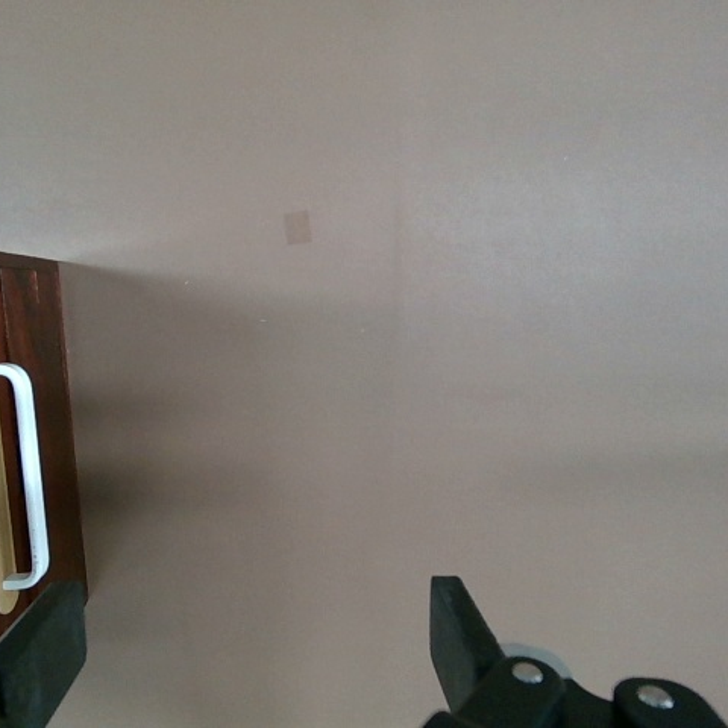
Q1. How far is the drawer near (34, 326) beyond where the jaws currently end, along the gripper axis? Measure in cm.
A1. about 35.6 cm

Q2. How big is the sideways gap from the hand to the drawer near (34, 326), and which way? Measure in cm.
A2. left 21.4 cm

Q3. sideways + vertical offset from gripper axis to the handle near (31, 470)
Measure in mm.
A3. left 191 mm, down 70 mm

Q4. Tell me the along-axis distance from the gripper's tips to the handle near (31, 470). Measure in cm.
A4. about 28.0 cm

